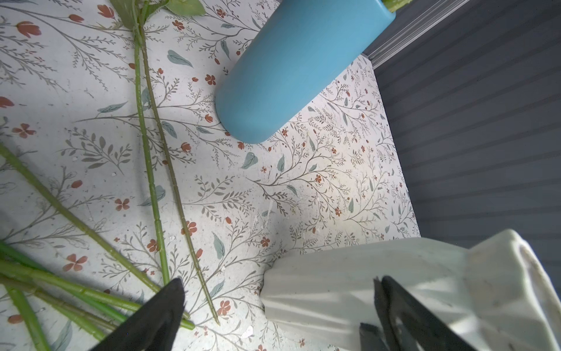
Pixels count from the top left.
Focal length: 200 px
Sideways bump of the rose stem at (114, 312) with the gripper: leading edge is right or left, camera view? left
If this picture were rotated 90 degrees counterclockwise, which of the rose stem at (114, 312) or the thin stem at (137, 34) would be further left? the thin stem
